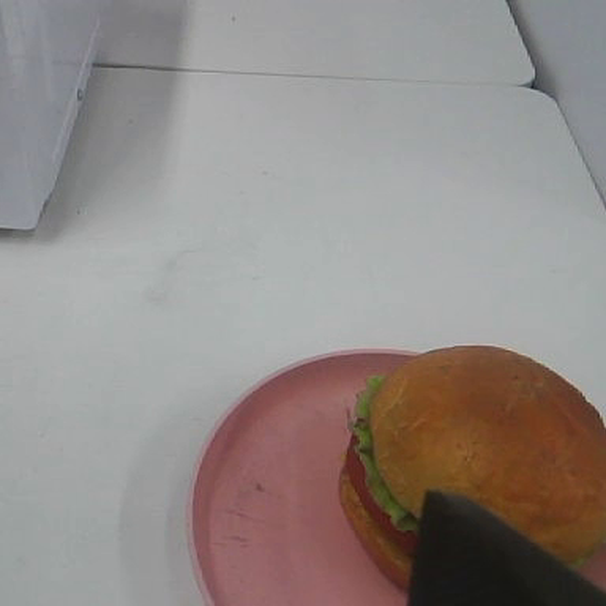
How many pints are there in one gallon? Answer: There are eight pints in one gallon.
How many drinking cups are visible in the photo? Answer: No drinking cups
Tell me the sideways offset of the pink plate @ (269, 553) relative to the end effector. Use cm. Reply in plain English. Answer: To be in line with the pink plate @ (269, 553), the fingertips should slide 4.3 cm right.
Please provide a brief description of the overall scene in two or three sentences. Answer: A burger with a browned bun, green lettuce and a red layer rests on a pink plate on a white tabletop. Part of a translucent, pale object is visible at the upper left. A dark, blurred shape intrudes at the bottom edge in front of the burger.
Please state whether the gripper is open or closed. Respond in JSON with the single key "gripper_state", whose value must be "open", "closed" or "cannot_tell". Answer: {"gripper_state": "cannot_tell"}
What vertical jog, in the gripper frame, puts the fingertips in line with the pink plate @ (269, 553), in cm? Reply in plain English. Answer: The gripper's vertical error to the pink plate @ (269, 553), expressed in its own frame, is 15.6 cm down.
